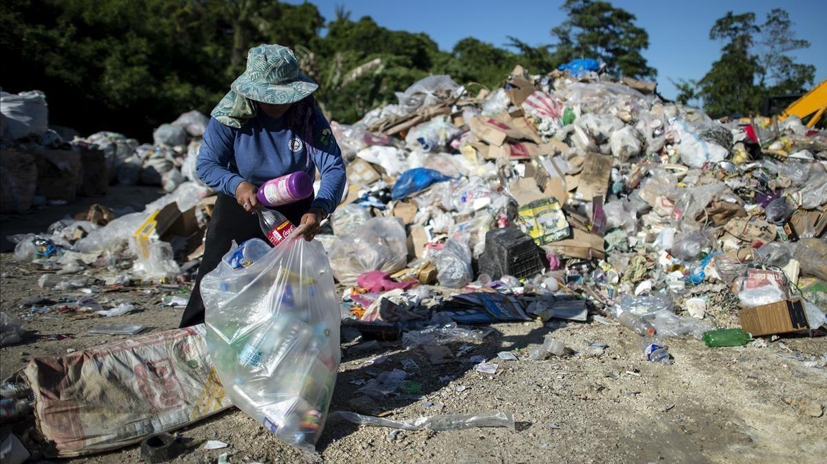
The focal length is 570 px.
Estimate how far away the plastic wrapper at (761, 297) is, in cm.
390.2
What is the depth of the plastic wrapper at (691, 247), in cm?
471.5
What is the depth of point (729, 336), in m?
3.453
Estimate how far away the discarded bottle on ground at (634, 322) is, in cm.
374.4
